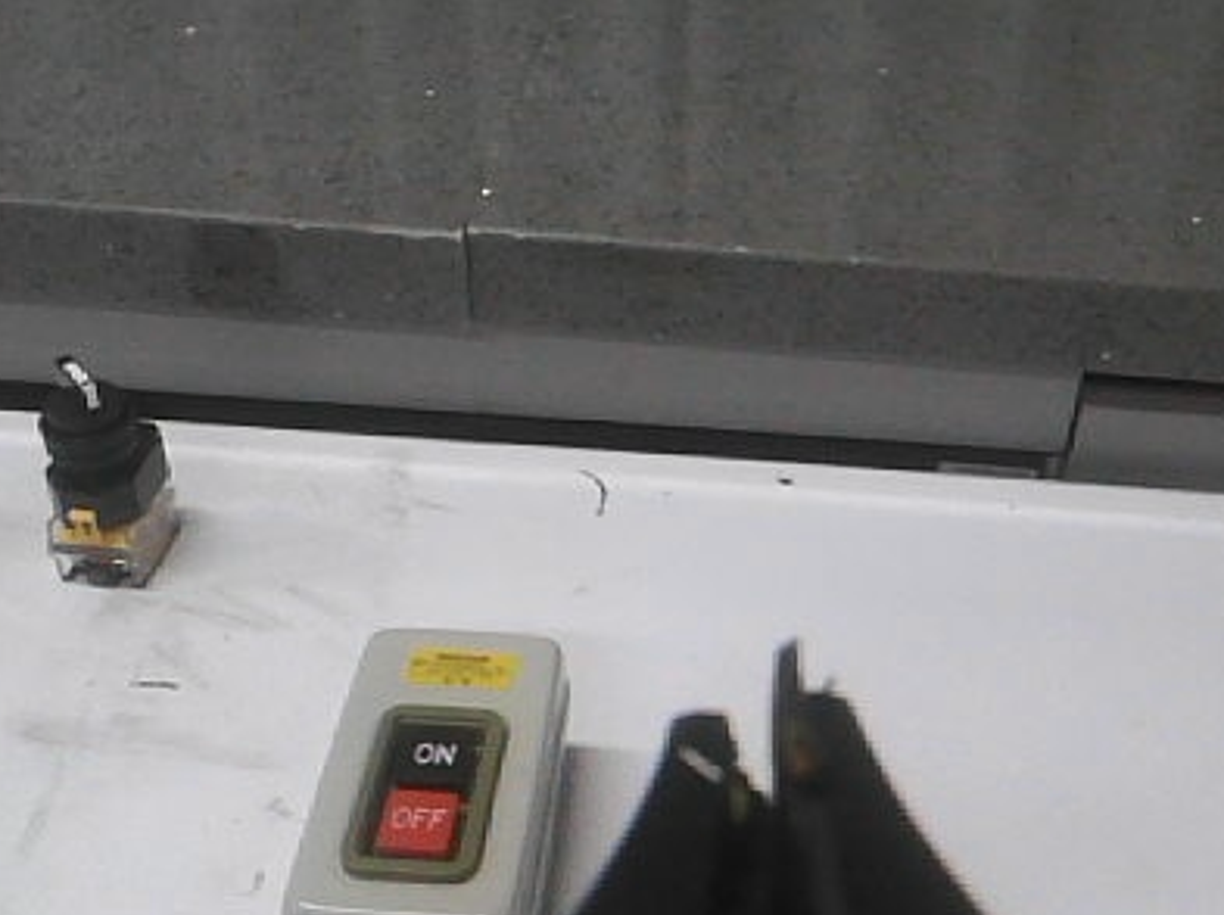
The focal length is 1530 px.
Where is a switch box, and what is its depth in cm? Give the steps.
Position in the image: (418, 876)
Edges: (308, 819), (549, 854)
Size in pixels = sqrt((549 - 308)**2 + (854 - 819)**2) = 244 px
Actual size ~ 5.9 cm
Depth = focal length * actual size / size in pixels = 1530 * 5.9 / 244 = 37.0 cm
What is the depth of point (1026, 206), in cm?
55.8
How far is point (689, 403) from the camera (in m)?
0.58
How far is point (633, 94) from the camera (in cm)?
61.9
